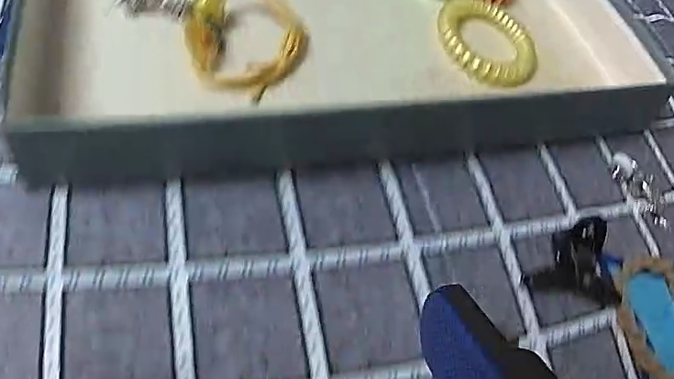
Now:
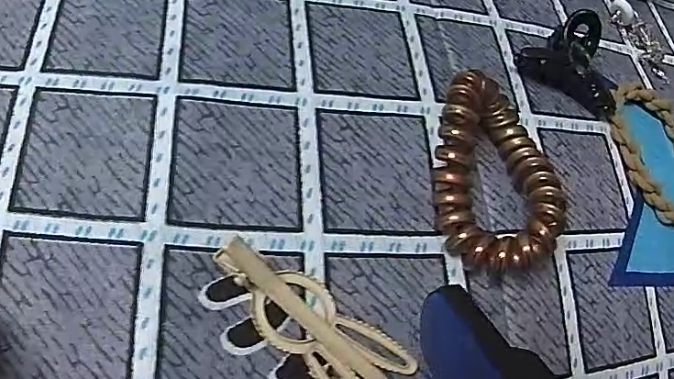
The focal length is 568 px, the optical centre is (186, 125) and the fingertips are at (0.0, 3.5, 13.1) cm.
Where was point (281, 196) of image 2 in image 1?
out of view
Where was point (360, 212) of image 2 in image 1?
out of view
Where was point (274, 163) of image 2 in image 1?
out of view
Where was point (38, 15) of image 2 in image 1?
[41, 333]
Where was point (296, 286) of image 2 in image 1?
out of view
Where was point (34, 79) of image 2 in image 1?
out of view
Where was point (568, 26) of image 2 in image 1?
[573, 229]
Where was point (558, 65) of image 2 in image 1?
[565, 279]
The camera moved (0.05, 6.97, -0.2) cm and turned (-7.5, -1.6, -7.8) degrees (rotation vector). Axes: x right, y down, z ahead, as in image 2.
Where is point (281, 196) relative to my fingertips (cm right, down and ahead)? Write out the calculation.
Match in image 1: out of view, so can't triangulate
Depth ≈ 14.4 cm
Right of the camera = (x - centre x) * depth / focal length = (281 - 186) * 14.4 / 568 = 2.4 cm
Down from the camera = (y - centre y) * depth / focal length = (196 - 125) * 14.4 / 568 = 1.8 cm
From the fingertips = (right, down, depth) - fingertips = (2.4, 1.8, 14.4) - (0.0, 3.5, 13.1) = (2.4, -1.7, 1.3) cm
Would the fingertips close on that exact spot? no
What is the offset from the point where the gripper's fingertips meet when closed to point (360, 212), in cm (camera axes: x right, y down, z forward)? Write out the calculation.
Match in image 1: out of view, so can't triangulate
Depth ≈ 14.2 cm
Right of the camera ≈ 4.5 cm
Down from the camera ≈ 2.3 cm
From the fingertips = (right, down, depth) - fingertips = (4.5, 2.3, 14.2) - (0.0, 3.5, 13.1) = (4.5, -1.2, 1.1) cm
Would the fingertips close on that exact spot? maybe
